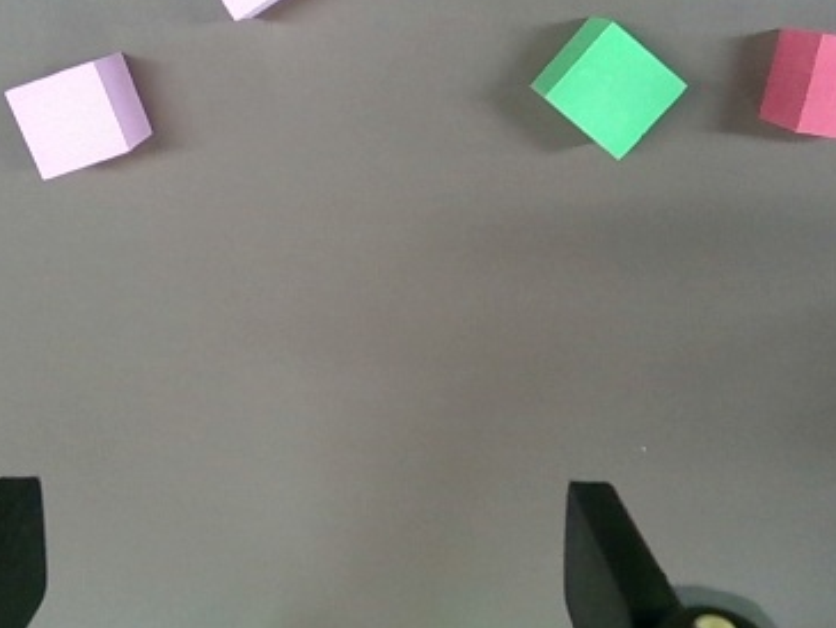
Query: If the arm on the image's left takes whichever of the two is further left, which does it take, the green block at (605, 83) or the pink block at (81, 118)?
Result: the pink block
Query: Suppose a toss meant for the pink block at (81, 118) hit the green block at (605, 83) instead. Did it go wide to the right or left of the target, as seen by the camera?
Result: right
